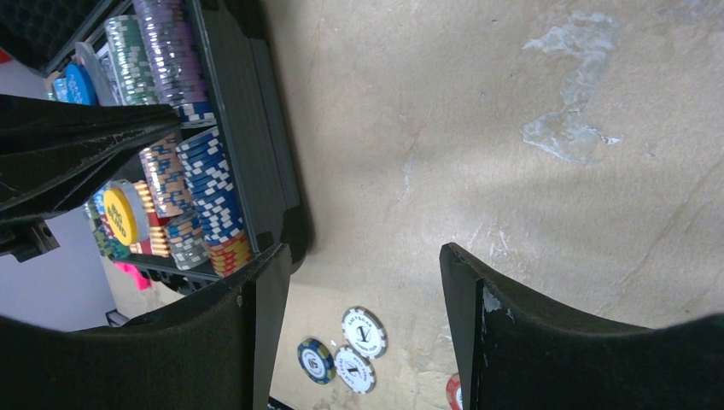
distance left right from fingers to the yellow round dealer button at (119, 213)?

20.6 cm left.

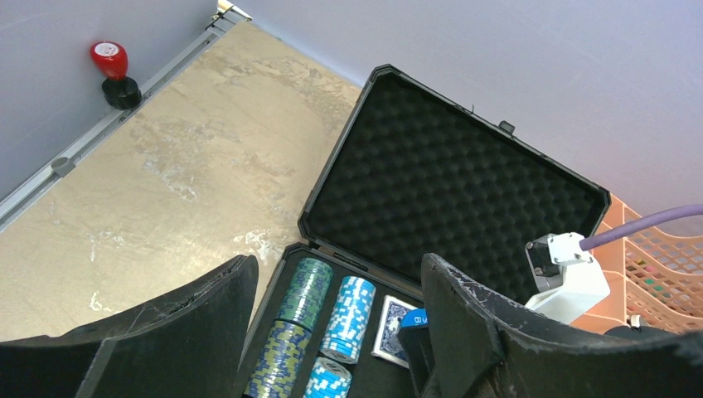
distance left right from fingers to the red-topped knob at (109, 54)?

27.7 cm left.

